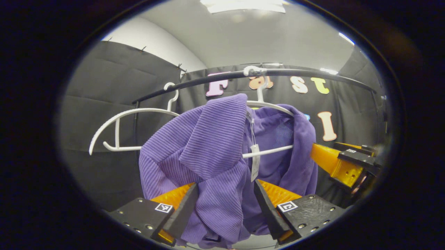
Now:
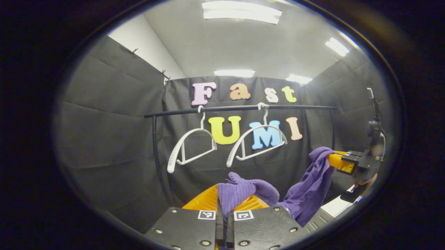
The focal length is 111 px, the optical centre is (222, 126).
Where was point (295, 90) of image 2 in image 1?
[326, 80]
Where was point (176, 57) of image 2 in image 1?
[196, 52]
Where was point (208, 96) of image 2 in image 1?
[224, 86]
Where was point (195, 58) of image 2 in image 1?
[216, 53]
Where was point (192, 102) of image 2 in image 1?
[207, 93]
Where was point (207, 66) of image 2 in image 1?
[228, 59]
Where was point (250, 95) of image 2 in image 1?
[273, 84]
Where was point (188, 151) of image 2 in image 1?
hidden
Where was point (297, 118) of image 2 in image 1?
[330, 113]
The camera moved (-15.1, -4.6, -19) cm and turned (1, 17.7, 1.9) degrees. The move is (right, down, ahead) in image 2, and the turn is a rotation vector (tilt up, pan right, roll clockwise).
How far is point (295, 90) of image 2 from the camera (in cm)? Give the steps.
In image 1: (326, 80)
Lens distortion: too large to triangulate
Depth: about 126.6 cm
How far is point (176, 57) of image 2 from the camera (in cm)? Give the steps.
In image 1: (196, 52)
Lens distortion: too large to triangulate
Depth: about 184.0 cm
